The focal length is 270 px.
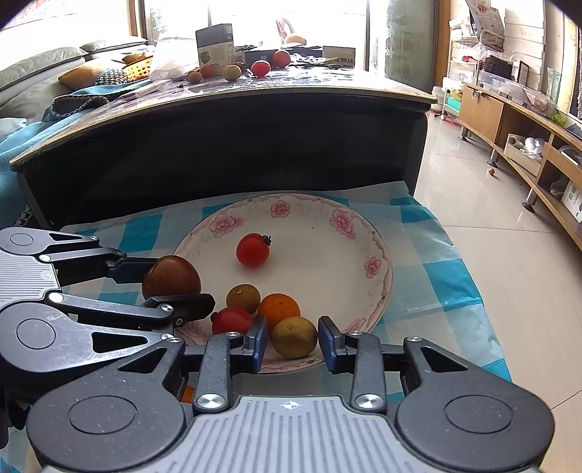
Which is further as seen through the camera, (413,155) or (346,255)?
(413,155)

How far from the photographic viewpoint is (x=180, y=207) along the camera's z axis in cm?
31.4

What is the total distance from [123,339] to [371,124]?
28.3 cm

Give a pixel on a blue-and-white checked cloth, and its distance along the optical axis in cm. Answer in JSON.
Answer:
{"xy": [437, 284], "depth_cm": 21.8}

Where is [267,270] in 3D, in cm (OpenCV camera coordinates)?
(-2.1, 1.1, 23.7)

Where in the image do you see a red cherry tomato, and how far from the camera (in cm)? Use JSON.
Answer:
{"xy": [253, 250], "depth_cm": 22.7}

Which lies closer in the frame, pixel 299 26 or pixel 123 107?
pixel 123 107

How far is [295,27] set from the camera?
182.6 cm

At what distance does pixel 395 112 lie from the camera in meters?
0.238

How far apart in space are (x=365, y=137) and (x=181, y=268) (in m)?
0.226

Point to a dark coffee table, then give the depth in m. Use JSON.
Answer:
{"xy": [218, 146], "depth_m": 0.271}

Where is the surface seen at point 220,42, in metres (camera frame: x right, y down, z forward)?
(-0.151, -0.462, 0.429)

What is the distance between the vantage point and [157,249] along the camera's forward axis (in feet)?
0.904

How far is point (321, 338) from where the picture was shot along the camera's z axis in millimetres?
122

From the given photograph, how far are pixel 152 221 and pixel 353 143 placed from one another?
257mm

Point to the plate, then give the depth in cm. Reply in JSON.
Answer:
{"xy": [327, 255], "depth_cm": 24.0}

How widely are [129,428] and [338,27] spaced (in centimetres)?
269.5

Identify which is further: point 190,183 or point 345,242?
point 190,183

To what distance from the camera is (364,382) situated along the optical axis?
0.063m

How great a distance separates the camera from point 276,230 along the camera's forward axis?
264 mm

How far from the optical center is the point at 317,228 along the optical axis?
258 millimetres
